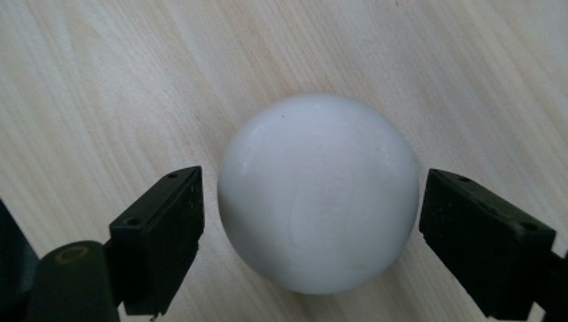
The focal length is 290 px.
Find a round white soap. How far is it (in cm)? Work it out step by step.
Position in the image: (318, 187)
Edges: (219, 193), (417, 193)
Size in pixels = 417 - 219 = 198 px
Physical size ≈ 6.3 cm
Distance = focal length · physical size / size in pixels = 290 · 6.3 / 198 = 9.2 cm
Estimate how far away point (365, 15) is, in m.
0.118
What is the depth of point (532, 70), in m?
0.118
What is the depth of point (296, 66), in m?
0.120
